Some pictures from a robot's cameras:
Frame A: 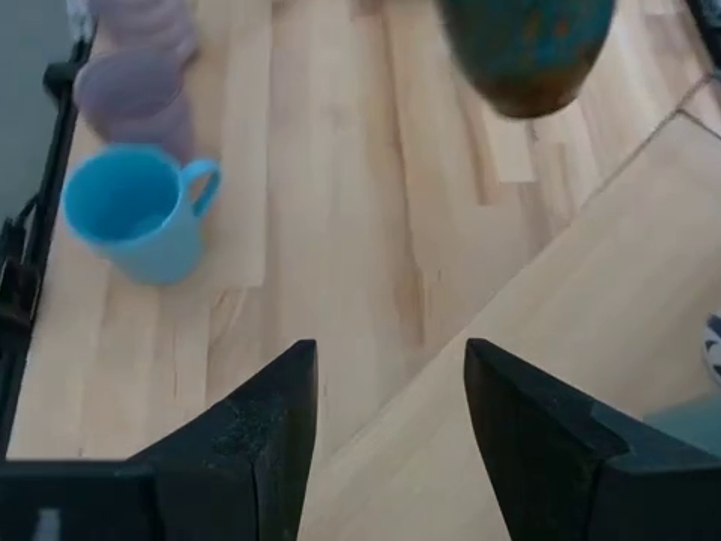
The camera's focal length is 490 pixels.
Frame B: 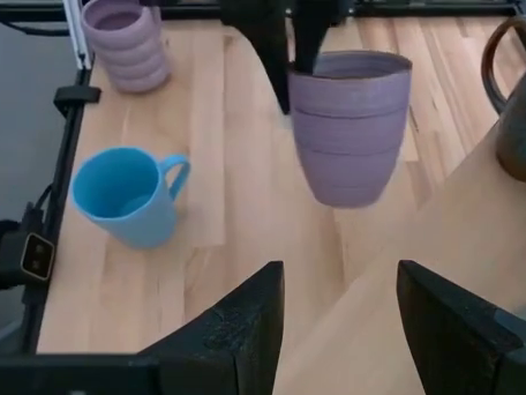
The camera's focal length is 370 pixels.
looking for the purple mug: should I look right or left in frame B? Right.
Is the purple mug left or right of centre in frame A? Left.
